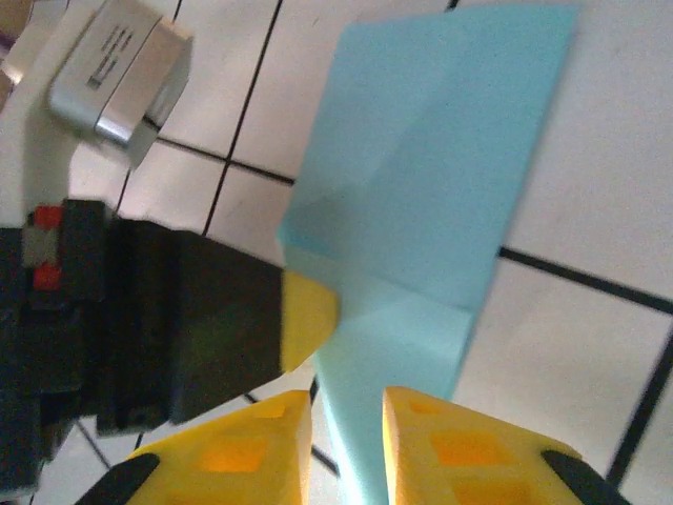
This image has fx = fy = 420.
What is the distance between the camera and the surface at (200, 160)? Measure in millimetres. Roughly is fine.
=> 237 millimetres
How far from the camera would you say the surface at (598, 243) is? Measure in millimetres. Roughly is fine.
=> 120 millimetres
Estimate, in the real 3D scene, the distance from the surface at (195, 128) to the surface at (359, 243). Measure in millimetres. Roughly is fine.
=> 138 millimetres
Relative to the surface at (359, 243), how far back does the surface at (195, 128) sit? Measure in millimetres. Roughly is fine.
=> 75 millimetres
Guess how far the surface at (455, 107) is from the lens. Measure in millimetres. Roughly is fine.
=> 150 millimetres
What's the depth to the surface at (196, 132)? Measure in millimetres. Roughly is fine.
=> 242 millimetres
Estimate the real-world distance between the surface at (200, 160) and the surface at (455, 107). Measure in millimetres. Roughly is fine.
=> 149 millimetres
